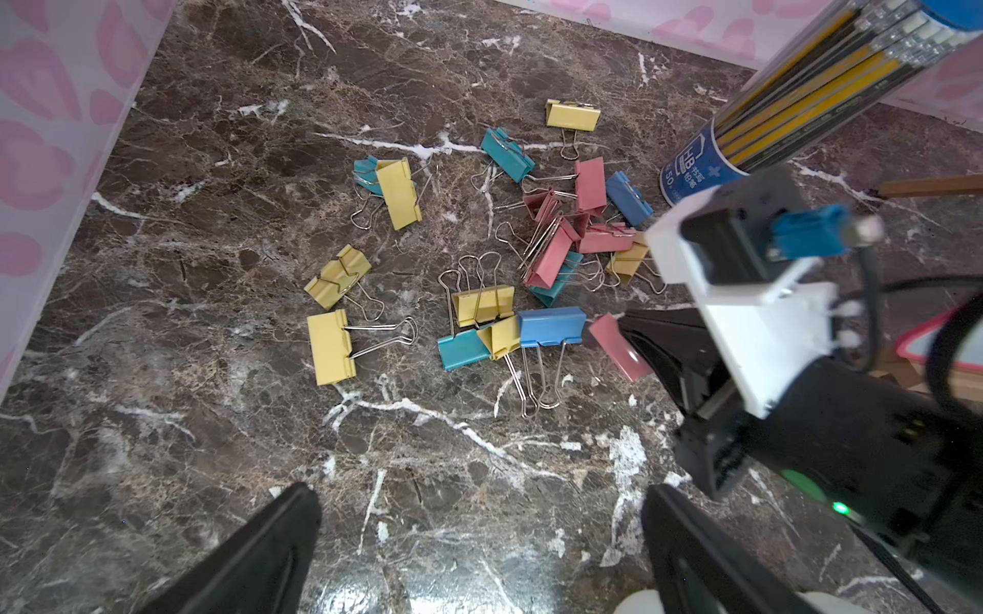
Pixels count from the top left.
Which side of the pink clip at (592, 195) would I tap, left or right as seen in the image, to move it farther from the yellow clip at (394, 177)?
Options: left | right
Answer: left
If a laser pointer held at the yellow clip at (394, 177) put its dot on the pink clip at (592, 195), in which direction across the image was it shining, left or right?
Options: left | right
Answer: right
